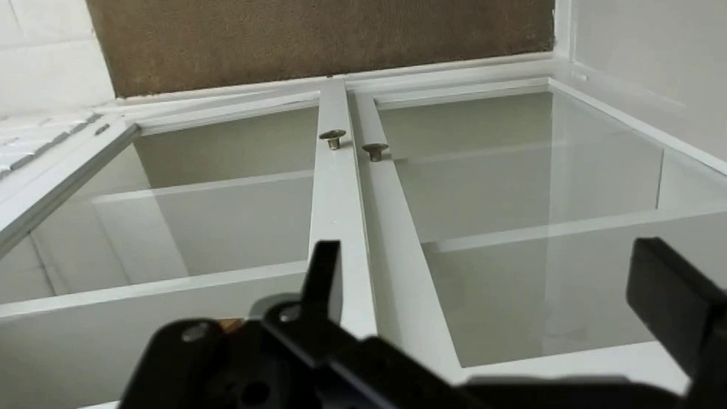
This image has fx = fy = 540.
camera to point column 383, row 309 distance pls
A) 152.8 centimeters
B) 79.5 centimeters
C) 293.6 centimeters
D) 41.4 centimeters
D
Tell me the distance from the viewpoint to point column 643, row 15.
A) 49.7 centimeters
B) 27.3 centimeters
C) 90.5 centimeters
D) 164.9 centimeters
C
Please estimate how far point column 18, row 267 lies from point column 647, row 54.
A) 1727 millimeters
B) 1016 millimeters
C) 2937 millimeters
B
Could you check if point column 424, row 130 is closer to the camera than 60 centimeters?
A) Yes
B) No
B
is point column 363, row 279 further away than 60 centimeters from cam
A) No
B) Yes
A
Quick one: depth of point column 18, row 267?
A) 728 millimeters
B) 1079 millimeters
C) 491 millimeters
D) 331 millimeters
A
